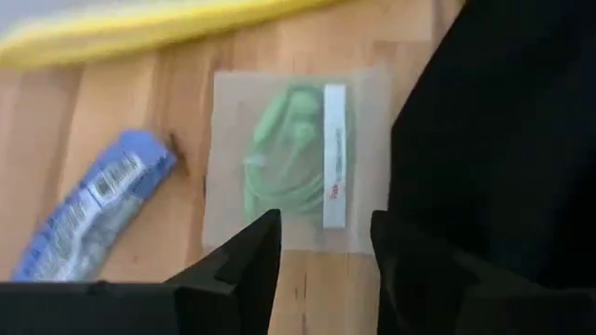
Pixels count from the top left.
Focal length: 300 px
If the gripper were to line up with the blue snack packet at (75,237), would it shift left or right?
To grasp the blue snack packet, the jaws have to slide left.
How far is the blue snack packet in front of your fingers, counting only the gripper's forward direction?
Along the tool axis, the blue snack packet sits beyond the tool tip by 0.037 m.
In the wrist camera's image, what's the vertical gap between the blue snack packet and the gripper's pointing direction?
To line the gripper up with the blue snack packet in its own frame, it must move 0.032 m down.
